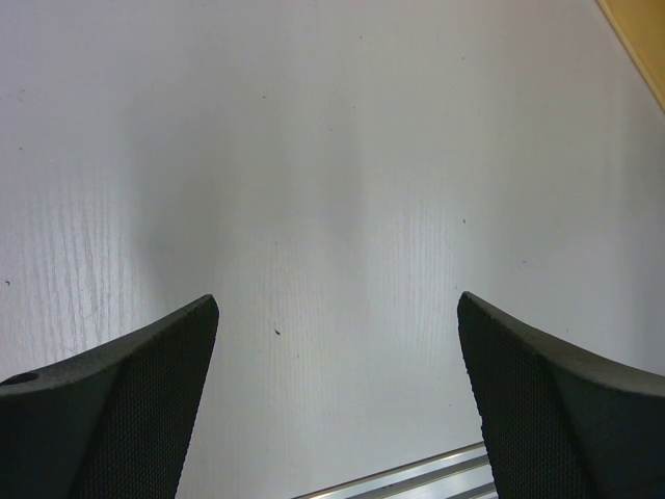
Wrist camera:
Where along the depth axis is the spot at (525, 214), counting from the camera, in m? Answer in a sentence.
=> The spot at (525, 214) appears at a camera distance of 0.382 meters.
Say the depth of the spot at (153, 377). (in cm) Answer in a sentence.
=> From where the picture was taken, the spot at (153, 377) is about 9.9 centimeters away.
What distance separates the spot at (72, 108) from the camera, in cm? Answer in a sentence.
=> The spot at (72, 108) lies at roughly 23.1 centimeters from the camera.
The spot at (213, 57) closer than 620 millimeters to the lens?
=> Yes
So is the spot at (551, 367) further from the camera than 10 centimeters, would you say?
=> No
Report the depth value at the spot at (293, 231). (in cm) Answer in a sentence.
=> Looking through the camera, the spot at (293, 231) is about 29.0 centimeters away.
